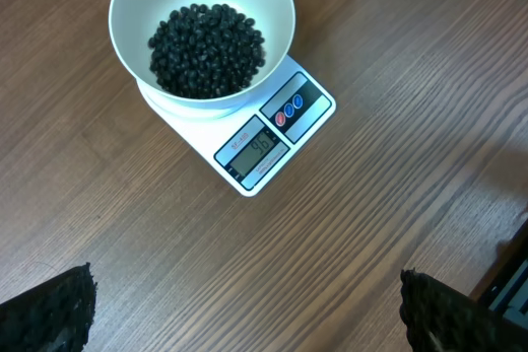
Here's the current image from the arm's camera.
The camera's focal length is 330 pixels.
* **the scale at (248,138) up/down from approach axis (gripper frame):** 0.056 metres down
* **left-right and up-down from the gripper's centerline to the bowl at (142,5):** 0.111 metres left, 0.076 metres up
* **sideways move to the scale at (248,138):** 0.007 metres left
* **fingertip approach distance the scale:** 0.268 metres
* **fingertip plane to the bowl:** 0.293 metres
